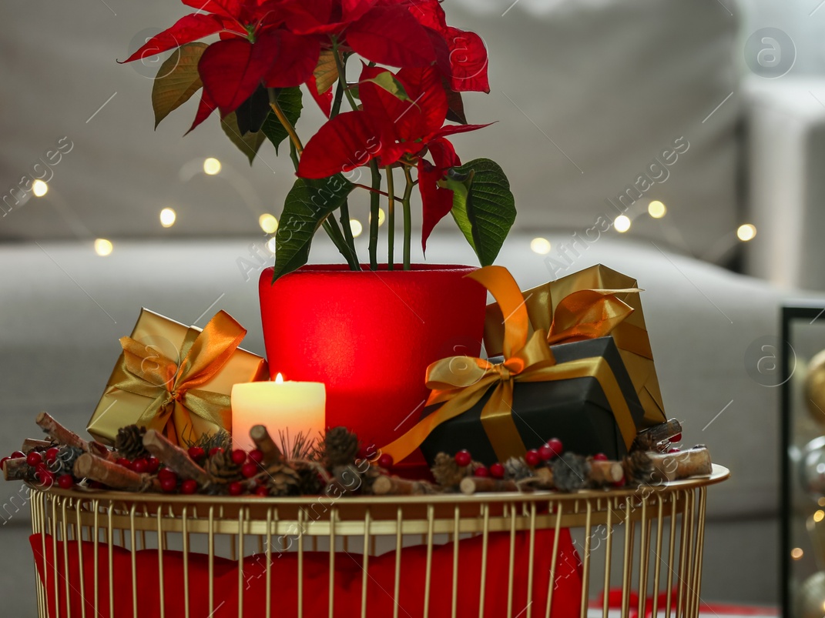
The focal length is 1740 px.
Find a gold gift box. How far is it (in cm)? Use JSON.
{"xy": [159, 378], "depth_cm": 116.5}
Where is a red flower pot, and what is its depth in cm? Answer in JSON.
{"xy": [371, 336], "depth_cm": 112.0}
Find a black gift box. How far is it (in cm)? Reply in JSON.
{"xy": [548, 410], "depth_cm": 106.5}
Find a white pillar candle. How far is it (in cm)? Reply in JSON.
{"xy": [277, 410], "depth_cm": 105.4}
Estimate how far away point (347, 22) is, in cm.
108.2
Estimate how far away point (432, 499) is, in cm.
99.0
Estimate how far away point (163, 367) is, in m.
1.172
